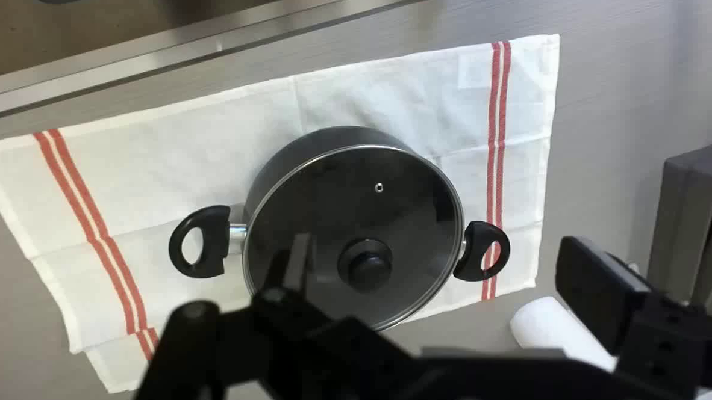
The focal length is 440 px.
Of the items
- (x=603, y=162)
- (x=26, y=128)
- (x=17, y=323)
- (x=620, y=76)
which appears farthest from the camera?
(x=603, y=162)

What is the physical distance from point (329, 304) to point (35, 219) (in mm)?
347

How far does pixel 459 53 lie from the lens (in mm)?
542

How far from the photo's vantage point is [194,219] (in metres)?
0.433

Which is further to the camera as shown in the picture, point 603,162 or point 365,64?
point 603,162

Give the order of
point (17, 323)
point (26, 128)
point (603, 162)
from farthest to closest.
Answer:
point (603, 162) > point (17, 323) > point (26, 128)

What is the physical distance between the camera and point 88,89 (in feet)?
1.498

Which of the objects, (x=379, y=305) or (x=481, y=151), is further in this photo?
(x=481, y=151)

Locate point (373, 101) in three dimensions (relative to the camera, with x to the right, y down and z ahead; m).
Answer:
(0.021, -0.120, 0.537)

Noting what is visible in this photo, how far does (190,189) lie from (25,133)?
17.2cm

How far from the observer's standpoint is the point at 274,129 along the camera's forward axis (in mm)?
521

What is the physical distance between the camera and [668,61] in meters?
0.628

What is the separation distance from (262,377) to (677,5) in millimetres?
722

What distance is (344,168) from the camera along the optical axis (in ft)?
1.452

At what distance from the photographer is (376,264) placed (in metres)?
0.461

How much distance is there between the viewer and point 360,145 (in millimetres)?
439

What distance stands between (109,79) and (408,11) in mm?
332

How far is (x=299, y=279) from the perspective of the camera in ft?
0.417

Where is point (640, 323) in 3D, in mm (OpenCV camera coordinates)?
(64, 28, 101)

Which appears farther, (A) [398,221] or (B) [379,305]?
(B) [379,305]

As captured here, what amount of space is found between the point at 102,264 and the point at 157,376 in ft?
1.742

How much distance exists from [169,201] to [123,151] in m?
0.077

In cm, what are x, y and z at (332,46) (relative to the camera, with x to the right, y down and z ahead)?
(-2.7, -17.5, 50.1)
